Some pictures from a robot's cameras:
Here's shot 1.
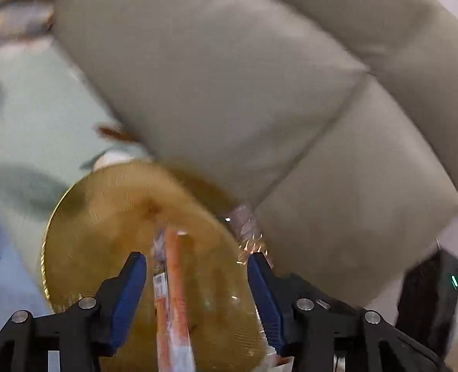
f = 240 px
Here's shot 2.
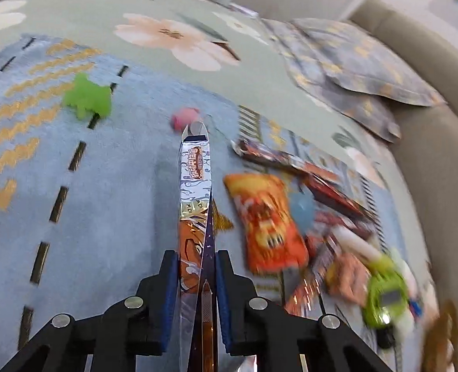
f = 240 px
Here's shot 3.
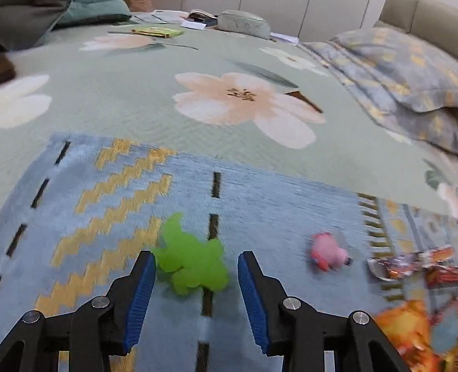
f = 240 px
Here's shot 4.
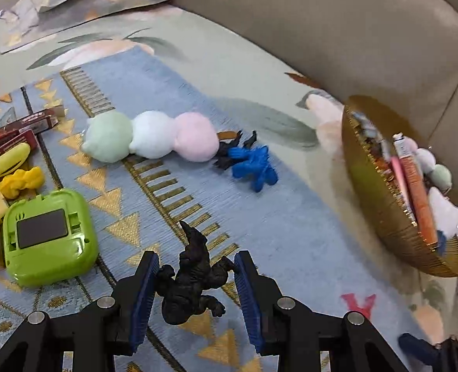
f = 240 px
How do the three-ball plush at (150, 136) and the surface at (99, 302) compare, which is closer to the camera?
the surface at (99, 302)

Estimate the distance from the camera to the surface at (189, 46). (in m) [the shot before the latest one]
approx. 0.443 m

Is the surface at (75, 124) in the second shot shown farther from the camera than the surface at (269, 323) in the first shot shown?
yes

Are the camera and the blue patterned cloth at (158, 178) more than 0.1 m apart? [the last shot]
yes

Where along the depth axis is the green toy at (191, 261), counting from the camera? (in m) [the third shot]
approx. 0.119 m

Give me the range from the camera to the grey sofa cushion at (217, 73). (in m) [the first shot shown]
approx. 0.325 m

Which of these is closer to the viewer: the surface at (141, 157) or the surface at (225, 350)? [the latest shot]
the surface at (225, 350)

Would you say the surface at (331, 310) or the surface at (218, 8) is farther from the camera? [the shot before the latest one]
the surface at (218, 8)

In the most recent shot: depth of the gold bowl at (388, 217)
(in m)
approx. 0.172 m

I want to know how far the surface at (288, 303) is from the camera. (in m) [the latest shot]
approx. 0.073 m

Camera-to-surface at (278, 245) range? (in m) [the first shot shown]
approx. 0.366 m

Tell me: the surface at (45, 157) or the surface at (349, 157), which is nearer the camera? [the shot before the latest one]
the surface at (45, 157)

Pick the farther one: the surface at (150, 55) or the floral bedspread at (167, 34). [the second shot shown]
the floral bedspread at (167, 34)

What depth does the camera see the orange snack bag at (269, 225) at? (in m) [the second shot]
approx. 0.171 m

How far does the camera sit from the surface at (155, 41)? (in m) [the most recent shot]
approx. 0.366 m

